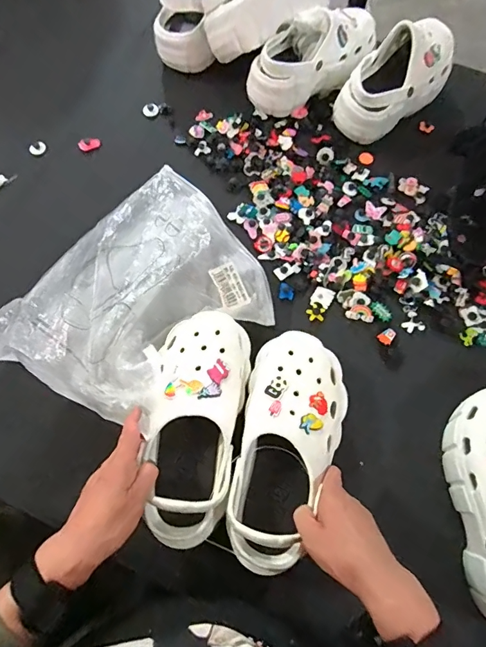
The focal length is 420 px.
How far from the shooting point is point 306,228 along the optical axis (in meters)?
0.644

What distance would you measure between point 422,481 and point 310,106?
639mm

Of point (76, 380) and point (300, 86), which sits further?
point (300, 86)

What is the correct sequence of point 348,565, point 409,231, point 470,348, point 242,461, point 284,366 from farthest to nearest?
point 409,231
point 470,348
point 284,366
point 242,461
point 348,565

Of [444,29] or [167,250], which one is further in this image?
[444,29]

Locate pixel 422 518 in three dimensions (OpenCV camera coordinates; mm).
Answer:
(223, 243, 523)

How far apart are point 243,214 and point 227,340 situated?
0.246 metres

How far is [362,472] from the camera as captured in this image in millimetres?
528

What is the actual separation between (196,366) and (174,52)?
0.580 m

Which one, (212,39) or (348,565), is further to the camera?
(212,39)

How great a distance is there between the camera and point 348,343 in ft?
1.930

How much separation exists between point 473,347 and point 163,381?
0.422 m

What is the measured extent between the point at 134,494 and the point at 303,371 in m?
0.226

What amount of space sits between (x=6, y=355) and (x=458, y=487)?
57.8 cm

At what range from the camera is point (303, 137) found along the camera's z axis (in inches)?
28.18

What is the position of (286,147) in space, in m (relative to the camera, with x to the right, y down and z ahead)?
(0.073, -0.296, 0.706)

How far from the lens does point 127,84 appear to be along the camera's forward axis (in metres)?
0.771

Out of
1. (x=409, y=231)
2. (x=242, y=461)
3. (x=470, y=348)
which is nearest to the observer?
(x=242, y=461)

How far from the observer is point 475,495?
462mm

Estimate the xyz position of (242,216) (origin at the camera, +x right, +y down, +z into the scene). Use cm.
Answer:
(-0.1, -16.9, 66.4)

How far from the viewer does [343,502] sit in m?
0.409

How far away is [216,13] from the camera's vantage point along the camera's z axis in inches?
25.40

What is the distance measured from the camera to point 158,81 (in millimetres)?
774
